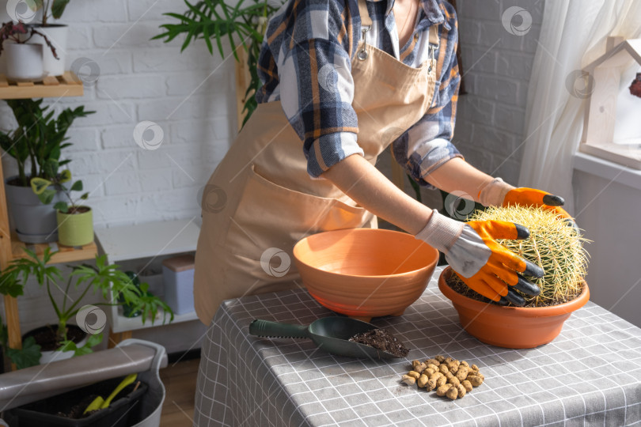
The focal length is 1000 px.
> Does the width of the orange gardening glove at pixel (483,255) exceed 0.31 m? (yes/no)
No
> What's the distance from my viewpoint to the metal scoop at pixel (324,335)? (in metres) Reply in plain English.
From the lens, the metal scoop at pixel (324,335) is about 1.804 m away.
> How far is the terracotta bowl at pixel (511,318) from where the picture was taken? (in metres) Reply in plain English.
Measured from the camera, the terracotta bowl at pixel (511,318) is 1.765 m away.
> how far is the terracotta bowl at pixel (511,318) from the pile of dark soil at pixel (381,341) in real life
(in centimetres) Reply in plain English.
Taking depth into account, the pile of dark soil at pixel (381,341) and the terracotta bowl at pixel (511,318) are 23.3 cm apart.
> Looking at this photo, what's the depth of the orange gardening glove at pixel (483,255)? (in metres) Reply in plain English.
The depth of the orange gardening glove at pixel (483,255) is 1.761 m.
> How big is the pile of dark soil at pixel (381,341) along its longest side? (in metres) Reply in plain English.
At its longest, the pile of dark soil at pixel (381,341) measures roughly 0.098 m.
